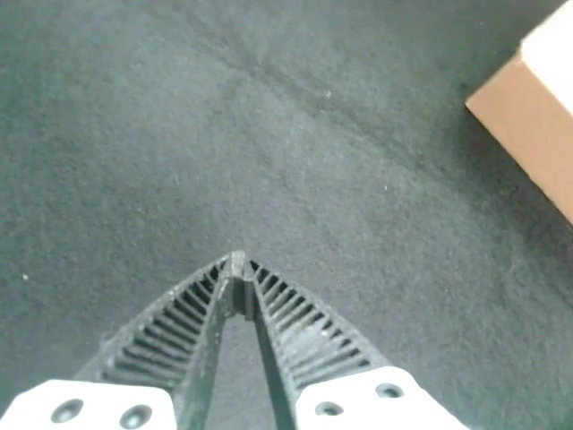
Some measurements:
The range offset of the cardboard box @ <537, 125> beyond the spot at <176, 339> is 9.8 centimeters.
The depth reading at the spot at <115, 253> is 15.6 centimeters.
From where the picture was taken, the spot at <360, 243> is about 17.8 centimeters away.
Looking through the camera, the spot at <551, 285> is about 19.1 centimeters away.
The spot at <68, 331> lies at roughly 14.5 centimeters from the camera.
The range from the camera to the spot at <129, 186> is 16.5 centimeters.
